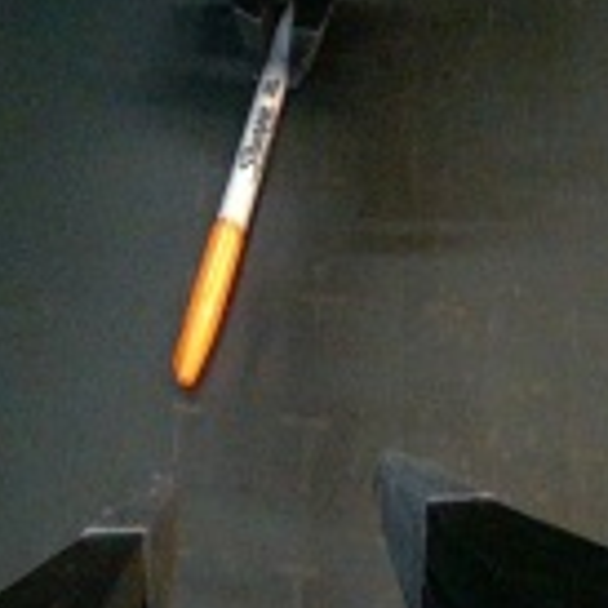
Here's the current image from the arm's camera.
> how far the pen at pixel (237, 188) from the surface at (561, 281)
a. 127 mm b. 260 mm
a
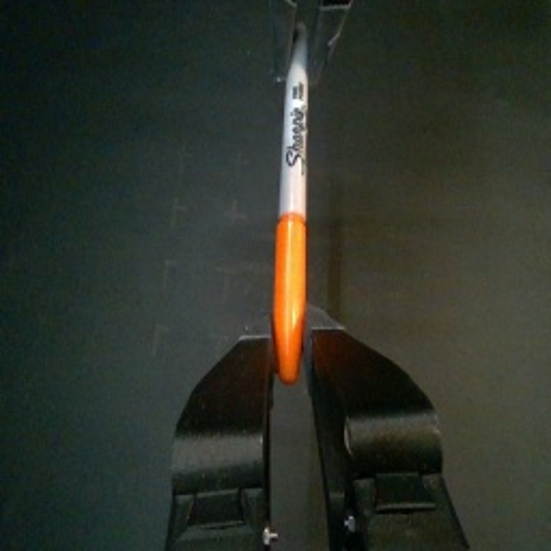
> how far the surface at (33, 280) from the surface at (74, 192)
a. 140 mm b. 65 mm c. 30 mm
b
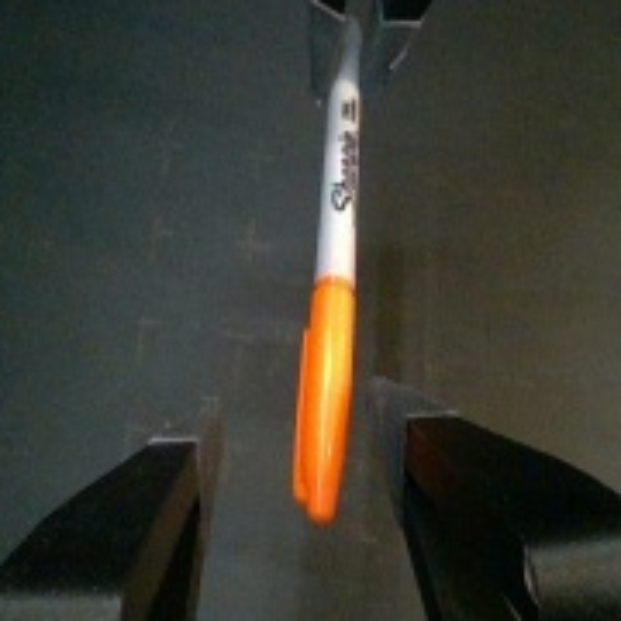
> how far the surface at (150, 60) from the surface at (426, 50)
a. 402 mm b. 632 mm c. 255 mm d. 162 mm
d
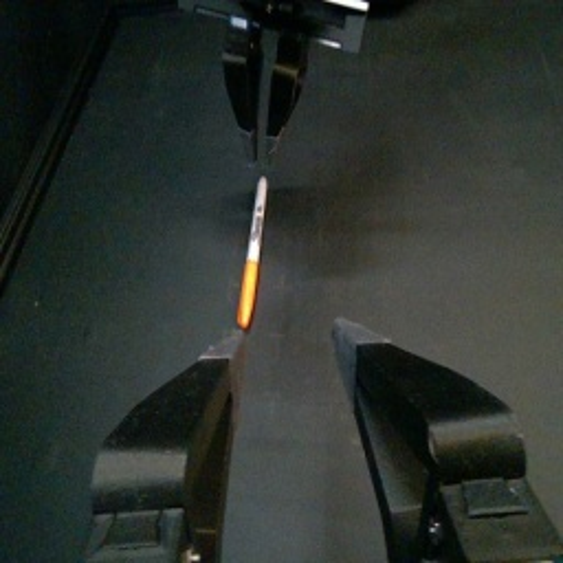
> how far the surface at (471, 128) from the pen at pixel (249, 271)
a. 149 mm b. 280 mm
b
